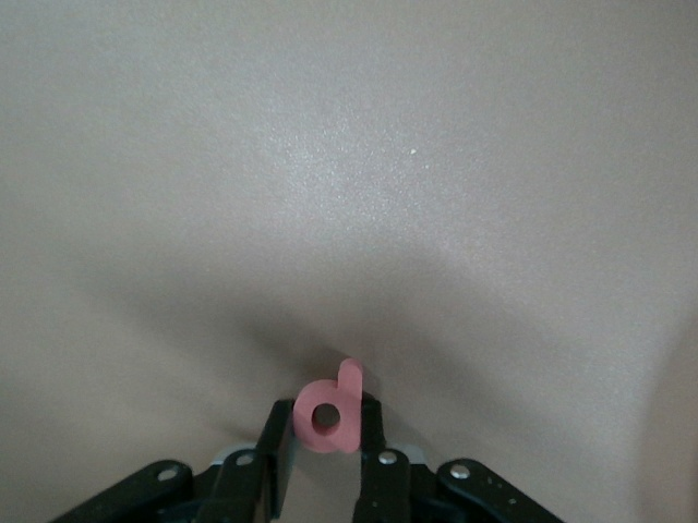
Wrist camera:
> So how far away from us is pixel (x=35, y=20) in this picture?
~15 centimeters.
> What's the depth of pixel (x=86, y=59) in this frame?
~15 centimeters.
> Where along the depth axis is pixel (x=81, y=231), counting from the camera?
~15 centimeters.
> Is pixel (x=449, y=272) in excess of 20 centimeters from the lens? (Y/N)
N.
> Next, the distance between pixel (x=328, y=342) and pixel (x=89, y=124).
~12 centimeters.
